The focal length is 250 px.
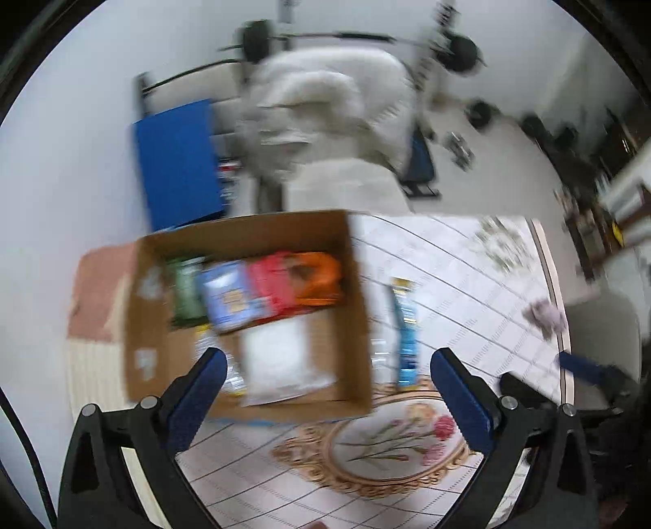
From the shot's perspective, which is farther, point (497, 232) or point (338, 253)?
point (497, 232)

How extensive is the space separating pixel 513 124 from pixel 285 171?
2.60m

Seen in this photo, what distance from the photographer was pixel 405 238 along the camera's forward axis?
42.4cm

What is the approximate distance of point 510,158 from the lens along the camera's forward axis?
149.6 cm

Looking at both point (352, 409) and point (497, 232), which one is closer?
point (352, 409)

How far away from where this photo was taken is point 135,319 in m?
0.29

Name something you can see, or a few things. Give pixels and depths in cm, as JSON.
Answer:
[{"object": "cardboard box", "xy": [358, 322], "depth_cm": 30.5}, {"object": "white bag", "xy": [281, 362], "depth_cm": 29.8}, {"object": "blue panel", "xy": [179, 163], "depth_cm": 67.0}, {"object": "white jacket", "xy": [326, 106], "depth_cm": 64.8}, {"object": "blue packet", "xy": [407, 334], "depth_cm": 36.4}]

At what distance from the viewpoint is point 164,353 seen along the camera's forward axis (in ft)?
1.12

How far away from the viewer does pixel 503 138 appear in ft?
5.21

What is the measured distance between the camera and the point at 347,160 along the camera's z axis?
0.86 metres

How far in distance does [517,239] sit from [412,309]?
31.6 centimetres

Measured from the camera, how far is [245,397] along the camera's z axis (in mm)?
302

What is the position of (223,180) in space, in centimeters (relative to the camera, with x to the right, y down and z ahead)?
(-37.7, -34.5, 79.8)

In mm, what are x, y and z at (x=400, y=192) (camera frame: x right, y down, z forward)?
(260, -294, 820)

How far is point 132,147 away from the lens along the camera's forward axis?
0.58m

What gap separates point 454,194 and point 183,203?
55.81 inches

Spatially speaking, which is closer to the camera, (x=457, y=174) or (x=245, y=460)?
(x=245, y=460)

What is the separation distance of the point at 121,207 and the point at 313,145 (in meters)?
0.68
